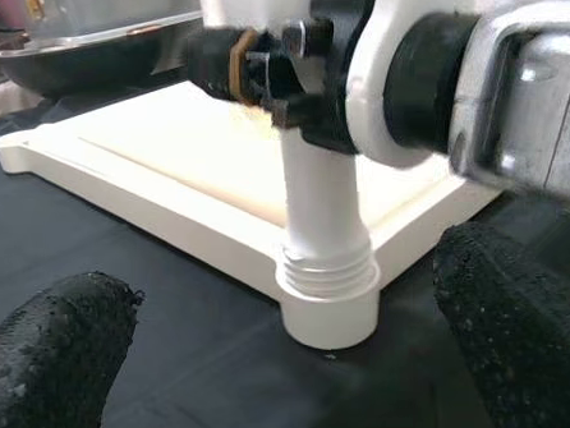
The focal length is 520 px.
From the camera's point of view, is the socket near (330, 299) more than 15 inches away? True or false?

False.

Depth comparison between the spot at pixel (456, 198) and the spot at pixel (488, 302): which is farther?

The spot at pixel (456, 198).

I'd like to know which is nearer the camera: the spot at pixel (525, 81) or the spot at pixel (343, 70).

The spot at pixel (525, 81).

